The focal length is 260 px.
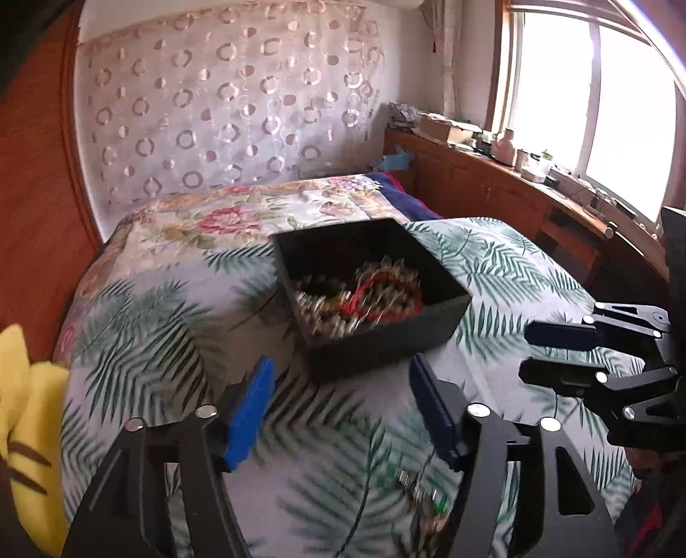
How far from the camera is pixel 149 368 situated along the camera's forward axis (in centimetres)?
17.4

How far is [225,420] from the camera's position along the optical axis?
0.218 ft

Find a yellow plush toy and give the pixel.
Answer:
[26,412]

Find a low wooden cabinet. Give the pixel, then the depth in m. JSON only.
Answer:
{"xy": [515, 193], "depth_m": 1.102}

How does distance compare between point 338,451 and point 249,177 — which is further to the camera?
point 249,177

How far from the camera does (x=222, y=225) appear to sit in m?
0.927

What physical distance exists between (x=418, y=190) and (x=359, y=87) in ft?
3.142

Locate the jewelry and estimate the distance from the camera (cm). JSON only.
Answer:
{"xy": [360, 296], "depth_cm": 21.5}

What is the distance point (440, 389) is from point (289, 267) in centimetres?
18.8

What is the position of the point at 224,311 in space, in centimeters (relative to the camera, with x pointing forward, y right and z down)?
(23.1, -11.1, 1.8)

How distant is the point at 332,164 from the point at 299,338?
207.7 centimetres

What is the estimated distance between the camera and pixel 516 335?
0.739ft

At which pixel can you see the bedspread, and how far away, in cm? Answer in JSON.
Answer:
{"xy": [142, 344], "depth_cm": 19.1}

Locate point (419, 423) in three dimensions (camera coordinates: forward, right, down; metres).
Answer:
(0.163, 0.054, 0.092)

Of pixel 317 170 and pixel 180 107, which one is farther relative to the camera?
pixel 317 170

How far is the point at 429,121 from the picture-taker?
4.915 ft

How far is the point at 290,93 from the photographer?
1.480 m

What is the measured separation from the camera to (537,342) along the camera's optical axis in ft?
0.444

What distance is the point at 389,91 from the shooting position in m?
1.696

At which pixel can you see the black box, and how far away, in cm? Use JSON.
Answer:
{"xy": [433, 318], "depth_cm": 17.5}

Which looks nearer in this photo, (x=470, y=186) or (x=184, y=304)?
(x=184, y=304)

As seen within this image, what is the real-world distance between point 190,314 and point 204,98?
1.874 m
